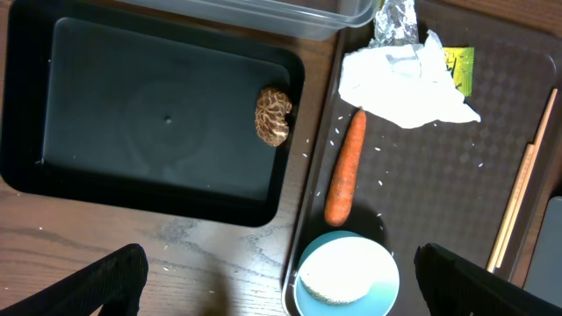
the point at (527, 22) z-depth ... 13.4 inches
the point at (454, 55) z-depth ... 12.9 inches
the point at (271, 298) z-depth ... 14.2 inches
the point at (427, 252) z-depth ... 3.6 inches
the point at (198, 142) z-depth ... 12.6 inches
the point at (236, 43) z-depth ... 11.9 inches
